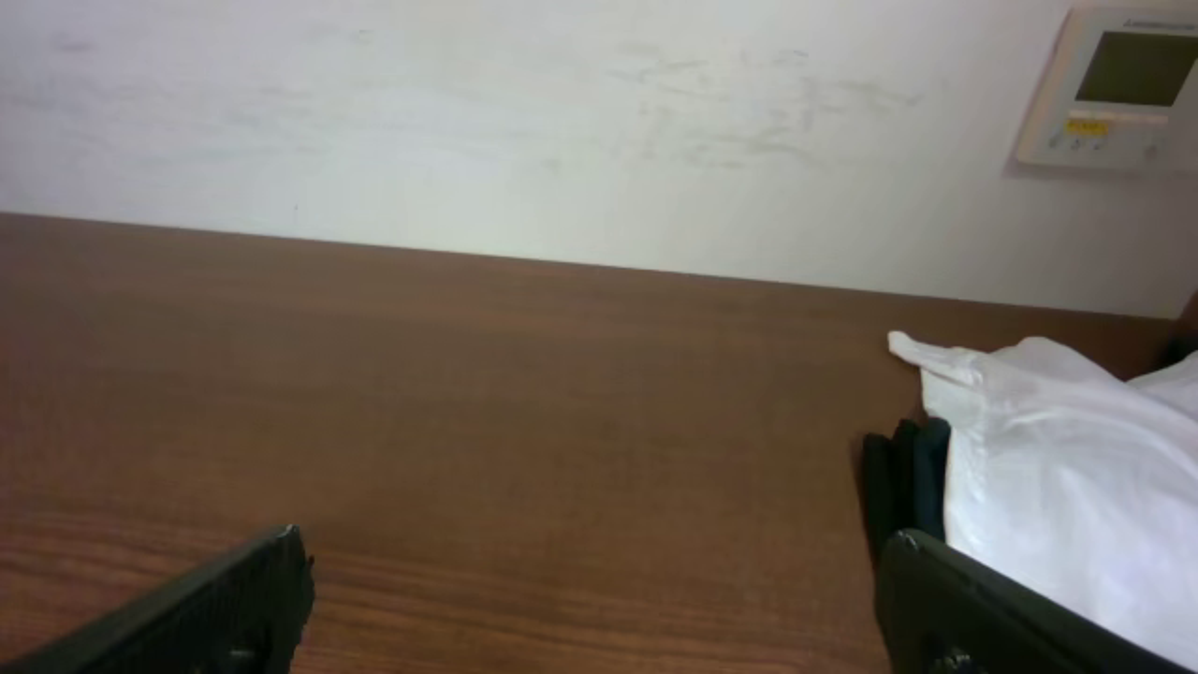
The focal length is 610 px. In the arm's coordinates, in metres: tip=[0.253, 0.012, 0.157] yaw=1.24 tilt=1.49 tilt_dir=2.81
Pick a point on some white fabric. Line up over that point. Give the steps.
White fabric: at (1071, 485)
Where the gripper would land: below the image
Error right in the image ≈ 0.268 m
Error up in the image ≈ 0.183 m
Image right, in the arm's axes = (cos(yaw), sin(yaw)) = (cos(1.24), sin(1.24)) = (0.325, 0.946)
Image up, in the arm's axes = (-sin(yaw), cos(yaw)) = (-0.946, 0.325)
Move = error right × image right + error up × image up = 0.268 × (0.325, 0.946) + 0.183 × (-0.946, 0.325) = (-0.086, 0.313) m
New position = tip + move = (0.253, 0.012) + (-0.086, 0.313) = (0.167, 0.325) m
Distance to move = √((-0.086)² + 0.313²) = 0.325 m
Lined up before the move (within 0.02 m)? 0.325 ≥ 0.02, so no
